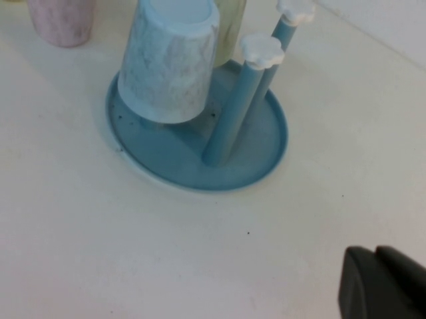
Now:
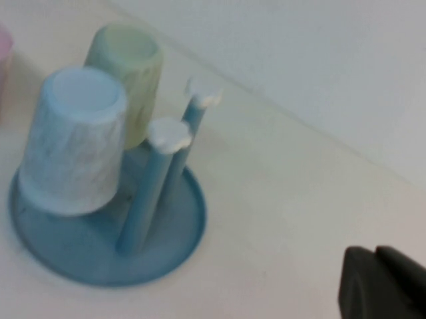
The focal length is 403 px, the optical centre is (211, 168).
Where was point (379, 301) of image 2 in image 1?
on the gripper
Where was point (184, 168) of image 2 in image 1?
[267, 91]
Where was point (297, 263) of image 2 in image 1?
[374, 191]
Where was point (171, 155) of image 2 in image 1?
[262, 72]
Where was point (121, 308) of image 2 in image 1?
[203, 212]
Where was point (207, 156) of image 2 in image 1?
[291, 80]
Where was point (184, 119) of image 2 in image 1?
[274, 37]
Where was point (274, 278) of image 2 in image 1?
[348, 202]
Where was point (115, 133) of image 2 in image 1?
[208, 47]
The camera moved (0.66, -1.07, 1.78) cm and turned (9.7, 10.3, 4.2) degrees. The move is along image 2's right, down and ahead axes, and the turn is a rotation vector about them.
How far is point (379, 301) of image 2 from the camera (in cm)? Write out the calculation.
Match in image 1: it moves with the camera, so can't triangulate
Depth ≈ 8.6 cm
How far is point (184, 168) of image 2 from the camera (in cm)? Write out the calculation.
Match in image 1: (267, 91)
Lens distortion: small
With the camera's turn undone = (267, 91) rotated by (-9.7, -10.3, -4.2) degrees = (191, 159)
Shift in y = 159 - 168 = -9 px, too small to triangulate
Depth ≈ 46.4 cm
